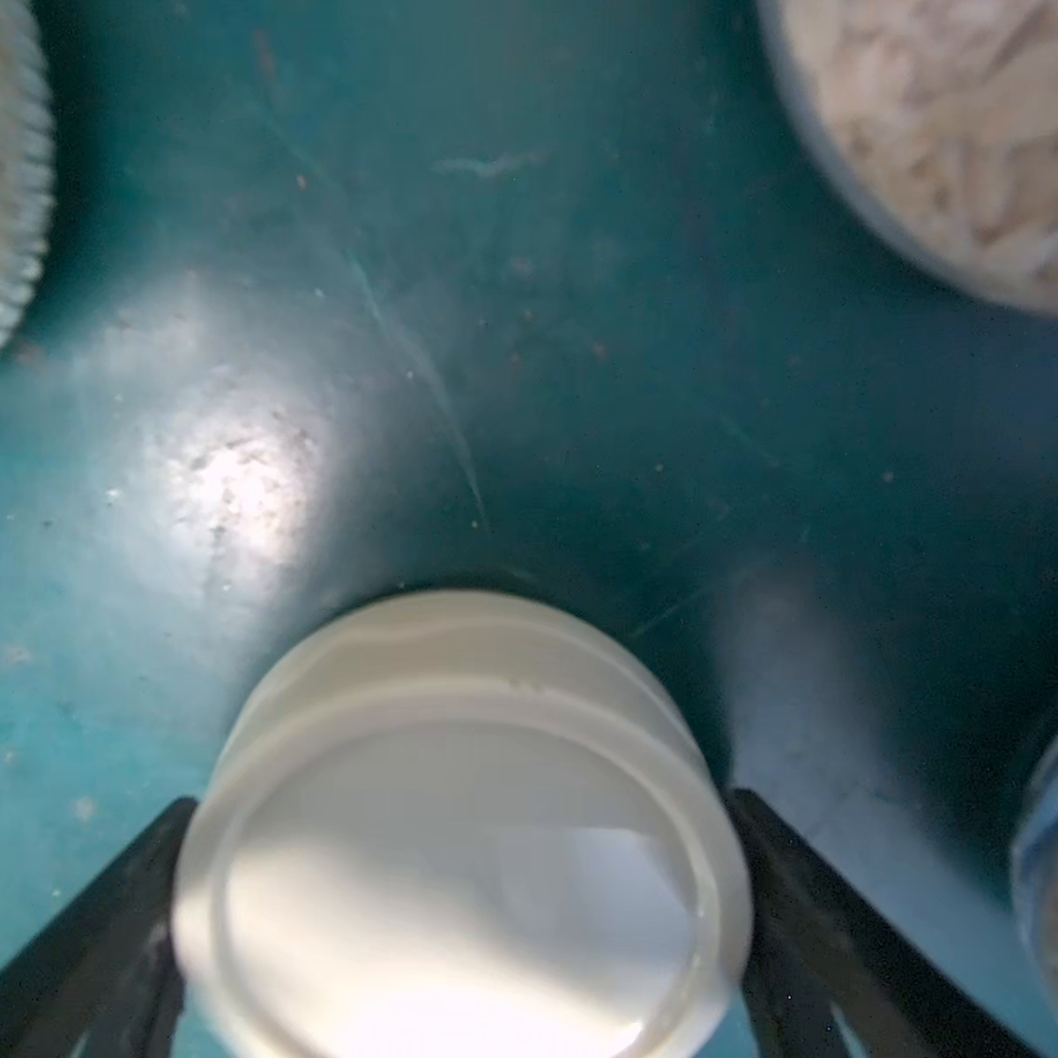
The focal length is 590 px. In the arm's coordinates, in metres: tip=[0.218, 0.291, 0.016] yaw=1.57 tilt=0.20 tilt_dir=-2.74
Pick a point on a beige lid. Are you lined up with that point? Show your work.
Beige lid: at (459, 868)
Spot straight below the gripper: (450, 834)
Offset right in the image ~ 0.002 m
Offset up in the image ~ 0.011 m (measured parallel to the ground, though from here the point appears below the landing spot)
Image right, in the arm's axes = (cos(yaw), sin(yaw)) = (cos(1.57), sin(1.57)) = (0.001, 1.000)
Image up, in the arm's axes = (-sin(yaw), cos(yaw)) = (-1.000, 0.001)
Move = offset right * image right + offset up * image up = 0.002 * (0.001, 1.000) + 0.011 * (-1.000, 0.001) = (-0.011, 0.002) m
Goal = tip + move = (0.218, 0.291) + (-0.011, 0.002) = (0.207, 0.293) m
Distance to move = sqrt((-0.011)**2 + 0.002**2) = 0.011 m
Lined up (within 0.02 m)? 0.011 < 0.02, so yes
